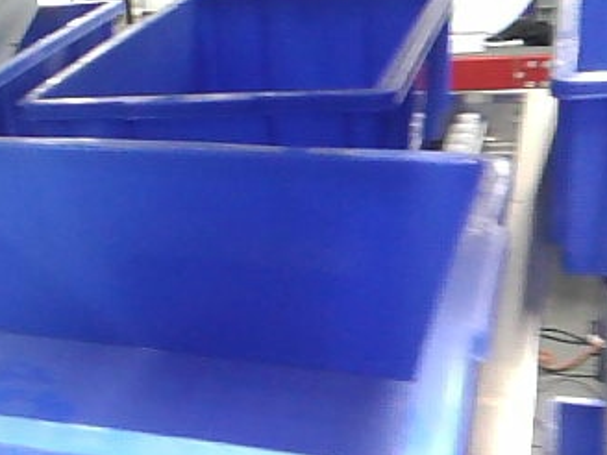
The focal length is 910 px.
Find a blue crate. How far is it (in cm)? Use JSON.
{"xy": [309, 63], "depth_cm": 112.6}
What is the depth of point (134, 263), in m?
0.70
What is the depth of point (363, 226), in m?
0.62
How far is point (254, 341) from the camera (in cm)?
66.8
